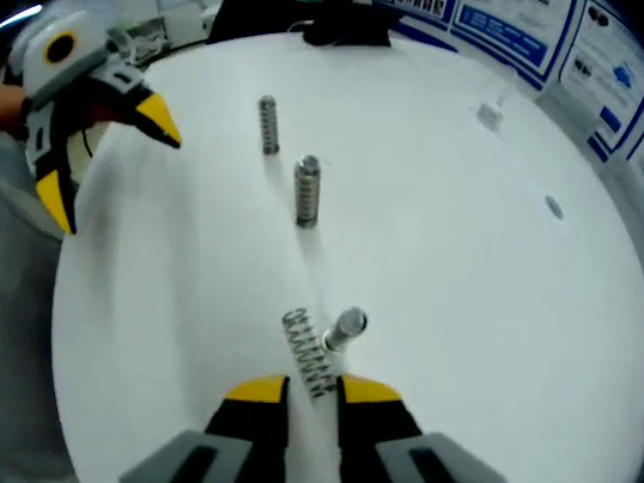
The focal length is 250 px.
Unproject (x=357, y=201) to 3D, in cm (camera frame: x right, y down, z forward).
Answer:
(2.8, -3.2, 19.6)

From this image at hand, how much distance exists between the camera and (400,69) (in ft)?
1.27

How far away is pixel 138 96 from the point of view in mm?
119

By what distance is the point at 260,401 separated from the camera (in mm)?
78

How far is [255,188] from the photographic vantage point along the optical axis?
7.70 inches

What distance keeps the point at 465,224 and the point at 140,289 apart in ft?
0.87

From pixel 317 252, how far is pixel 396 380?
9.8cm

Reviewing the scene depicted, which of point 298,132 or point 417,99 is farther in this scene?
point 417,99

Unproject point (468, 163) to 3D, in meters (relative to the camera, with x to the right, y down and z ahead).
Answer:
(0.168, -0.092, 0.244)

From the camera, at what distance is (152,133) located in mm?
130

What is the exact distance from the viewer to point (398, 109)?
28.7 cm

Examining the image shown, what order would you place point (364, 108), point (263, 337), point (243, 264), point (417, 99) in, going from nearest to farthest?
point (263, 337)
point (243, 264)
point (364, 108)
point (417, 99)

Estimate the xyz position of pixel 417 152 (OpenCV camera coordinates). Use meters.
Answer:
(0.099, -0.094, 0.239)

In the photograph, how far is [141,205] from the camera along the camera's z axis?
181mm

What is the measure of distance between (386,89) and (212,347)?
0.39 metres

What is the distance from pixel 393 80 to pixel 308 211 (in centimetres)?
33.5

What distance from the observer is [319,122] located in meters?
0.25

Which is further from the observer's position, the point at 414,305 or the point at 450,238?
the point at 450,238

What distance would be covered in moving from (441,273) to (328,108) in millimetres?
222

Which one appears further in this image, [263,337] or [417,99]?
[417,99]

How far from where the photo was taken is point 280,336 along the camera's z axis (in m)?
0.14

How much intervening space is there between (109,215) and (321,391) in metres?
0.23

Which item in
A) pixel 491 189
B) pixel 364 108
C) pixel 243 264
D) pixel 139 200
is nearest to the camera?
pixel 243 264
